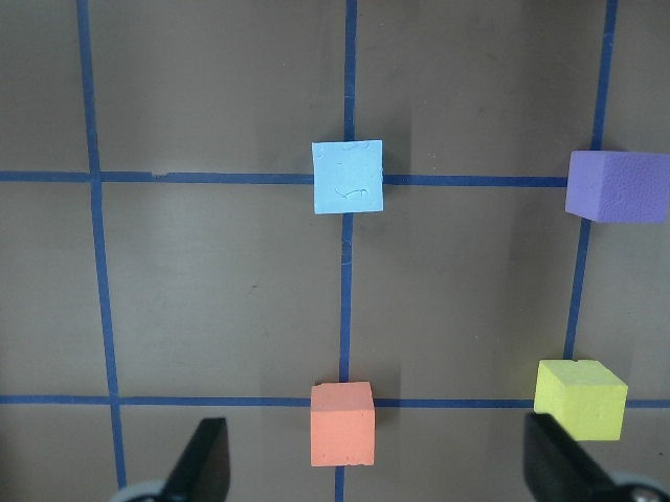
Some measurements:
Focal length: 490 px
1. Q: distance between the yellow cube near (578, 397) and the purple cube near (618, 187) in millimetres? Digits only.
200
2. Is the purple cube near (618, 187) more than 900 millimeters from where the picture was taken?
no
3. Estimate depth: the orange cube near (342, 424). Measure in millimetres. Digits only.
466
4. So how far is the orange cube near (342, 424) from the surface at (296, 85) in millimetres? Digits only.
324
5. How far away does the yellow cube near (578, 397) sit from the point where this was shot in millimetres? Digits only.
462
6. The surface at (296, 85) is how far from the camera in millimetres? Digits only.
454
